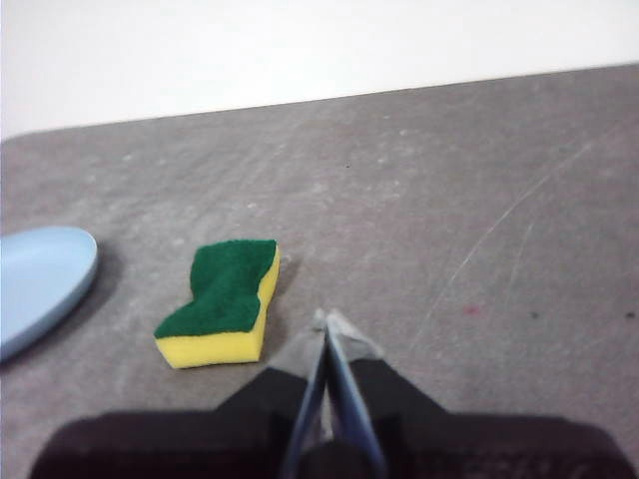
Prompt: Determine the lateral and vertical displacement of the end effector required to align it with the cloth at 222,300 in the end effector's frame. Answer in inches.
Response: left by 2.7 in / down by 3.0 in

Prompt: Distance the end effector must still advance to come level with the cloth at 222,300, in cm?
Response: 14.9 cm

